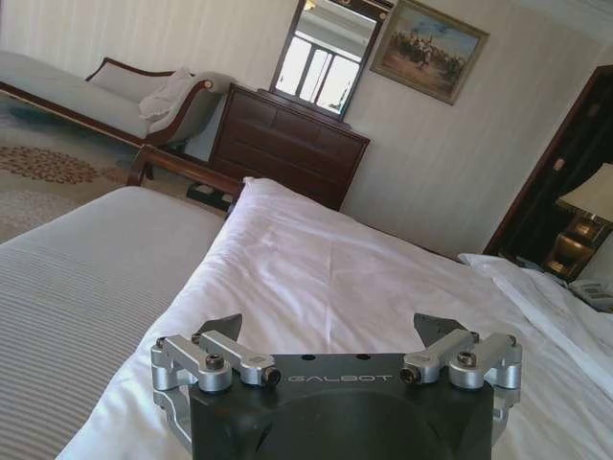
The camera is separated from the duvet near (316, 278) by 97.6 cm.
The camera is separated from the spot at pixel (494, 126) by 335.0 cm.
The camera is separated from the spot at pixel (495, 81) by 322.1 cm.
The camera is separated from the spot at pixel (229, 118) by 293.9 cm.
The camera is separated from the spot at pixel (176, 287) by 102.2 cm.
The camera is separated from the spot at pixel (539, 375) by 97.0 cm.
